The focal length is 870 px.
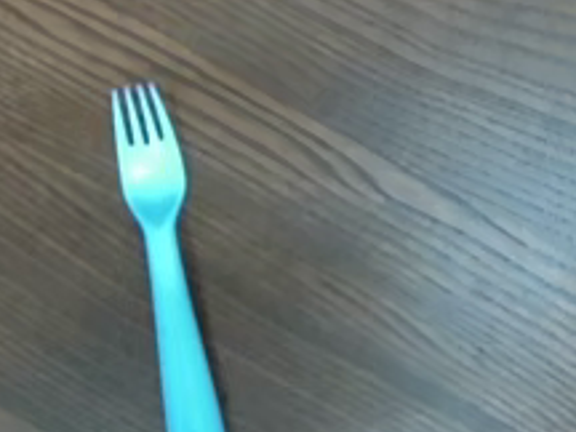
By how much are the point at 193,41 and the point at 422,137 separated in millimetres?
102

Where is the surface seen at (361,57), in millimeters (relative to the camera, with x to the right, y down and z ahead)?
(31, -66, 354)

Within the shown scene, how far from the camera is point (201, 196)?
358 millimetres

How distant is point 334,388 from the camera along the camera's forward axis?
356 millimetres

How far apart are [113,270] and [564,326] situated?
0.18m

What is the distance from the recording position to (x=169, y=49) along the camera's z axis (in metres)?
0.36

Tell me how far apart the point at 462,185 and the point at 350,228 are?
1.93 inches

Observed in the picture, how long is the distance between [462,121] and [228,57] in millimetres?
100

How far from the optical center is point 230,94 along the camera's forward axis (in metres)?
0.36

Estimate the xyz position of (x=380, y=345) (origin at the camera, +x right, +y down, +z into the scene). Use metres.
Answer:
(0.038, 0.052, 0.354)

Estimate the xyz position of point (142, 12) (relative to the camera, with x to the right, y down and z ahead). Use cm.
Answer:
(-5.9, -8.5, 35.9)

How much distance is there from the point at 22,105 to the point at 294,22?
116 millimetres

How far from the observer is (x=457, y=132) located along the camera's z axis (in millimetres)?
352

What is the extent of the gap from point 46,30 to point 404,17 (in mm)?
147

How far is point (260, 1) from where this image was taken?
0.36 meters

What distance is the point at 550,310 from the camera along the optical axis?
35.0 cm

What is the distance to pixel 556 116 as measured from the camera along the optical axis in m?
0.35

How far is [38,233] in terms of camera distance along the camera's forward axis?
362 millimetres
